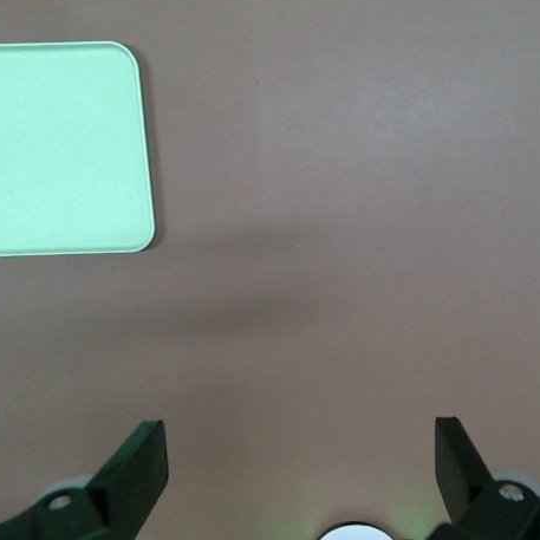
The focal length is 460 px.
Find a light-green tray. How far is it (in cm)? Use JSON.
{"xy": [51, 173], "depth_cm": 59.7}
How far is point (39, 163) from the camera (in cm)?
59.4
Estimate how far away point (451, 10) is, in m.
0.56
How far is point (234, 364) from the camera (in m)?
0.66
